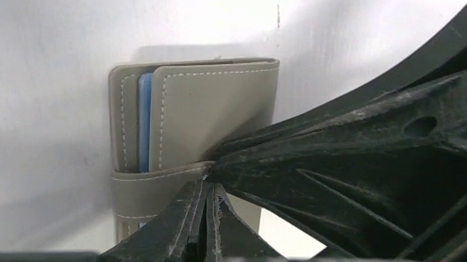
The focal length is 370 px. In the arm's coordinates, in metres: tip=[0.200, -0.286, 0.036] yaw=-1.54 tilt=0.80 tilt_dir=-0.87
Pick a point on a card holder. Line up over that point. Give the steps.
Card holder: pixel (208, 103)
Going straight down, the gripper lands at: (188, 174)
Offset right in the picture ≈ 0.010 m
Offset up in the picture ≈ 0.030 m
Picture right, in the arm's axes = (cos(yaw), sin(yaw)) = (cos(-1.54), sin(-1.54)) = (0.031, -1.000)
Picture up, in the arm's axes = (-sin(yaw), cos(yaw)) = (1.000, 0.031)
Move = offset right × picture right + offset up × picture up = 0.010 × (0.031, -1.000) + 0.030 × (1.000, 0.031) = (0.030, -0.009) m
New position = tip + move = (0.200, -0.286) + (0.030, -0.009) = (0.230, -0.295) m
Distance to move = √(0.030² + (-0.009)²) = 0.031 m
Lined up before the move (within 0.02 m)? 0.031 ≥ 0.02, so no
